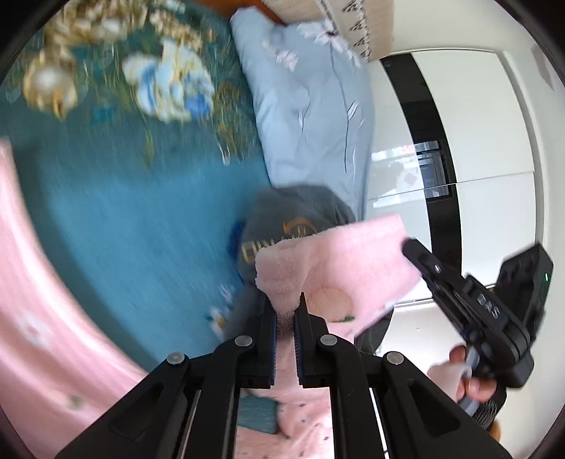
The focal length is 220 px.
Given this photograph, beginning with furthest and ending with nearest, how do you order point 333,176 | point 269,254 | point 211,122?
1. point 333,176
2. point 211,122
3. point 269,254

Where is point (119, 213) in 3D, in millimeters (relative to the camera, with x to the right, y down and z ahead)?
(-204, -38, 218)

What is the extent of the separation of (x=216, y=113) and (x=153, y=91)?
0.169m

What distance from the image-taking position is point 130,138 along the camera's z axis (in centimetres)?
23.2

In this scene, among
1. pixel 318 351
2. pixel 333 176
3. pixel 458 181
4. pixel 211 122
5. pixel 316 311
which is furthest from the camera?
pixel 458 181

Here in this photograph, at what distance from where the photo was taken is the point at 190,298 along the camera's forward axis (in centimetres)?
30.1

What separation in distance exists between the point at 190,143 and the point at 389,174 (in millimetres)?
1508

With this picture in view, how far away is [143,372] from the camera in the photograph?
191 millimetres

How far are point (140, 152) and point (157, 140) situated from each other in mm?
41

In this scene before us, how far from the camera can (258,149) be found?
1.765 ft

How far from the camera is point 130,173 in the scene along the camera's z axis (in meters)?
0.234

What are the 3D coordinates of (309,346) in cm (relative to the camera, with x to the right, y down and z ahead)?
(1.1, 3.9, 7.6)

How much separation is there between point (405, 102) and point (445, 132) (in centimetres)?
40.2

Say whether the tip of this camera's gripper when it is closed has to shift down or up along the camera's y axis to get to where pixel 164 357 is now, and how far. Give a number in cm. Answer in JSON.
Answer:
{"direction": "down", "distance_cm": 12.0}

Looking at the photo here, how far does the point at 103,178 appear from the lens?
7.76 inches

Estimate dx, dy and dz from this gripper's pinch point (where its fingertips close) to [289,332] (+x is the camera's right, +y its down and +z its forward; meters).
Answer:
(0.005, 0.015, -0.018)

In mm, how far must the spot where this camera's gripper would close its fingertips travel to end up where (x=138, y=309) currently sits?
208

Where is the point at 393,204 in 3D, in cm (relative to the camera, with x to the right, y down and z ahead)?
(87.2, -29.8, 151.5)

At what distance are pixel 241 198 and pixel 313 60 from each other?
577 millimetres

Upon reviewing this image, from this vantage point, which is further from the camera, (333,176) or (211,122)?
(333,176)

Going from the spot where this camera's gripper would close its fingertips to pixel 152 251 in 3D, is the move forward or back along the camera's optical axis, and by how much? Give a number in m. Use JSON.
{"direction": "forward", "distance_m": 0.125}

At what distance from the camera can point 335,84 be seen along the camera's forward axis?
1.924 ft

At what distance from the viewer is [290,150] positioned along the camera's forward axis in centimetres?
55.9

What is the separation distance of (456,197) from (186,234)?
1.928 metres

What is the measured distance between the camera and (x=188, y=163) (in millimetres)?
331

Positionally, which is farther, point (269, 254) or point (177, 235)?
point (177, 235)

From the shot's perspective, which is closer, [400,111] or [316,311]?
[316,311]
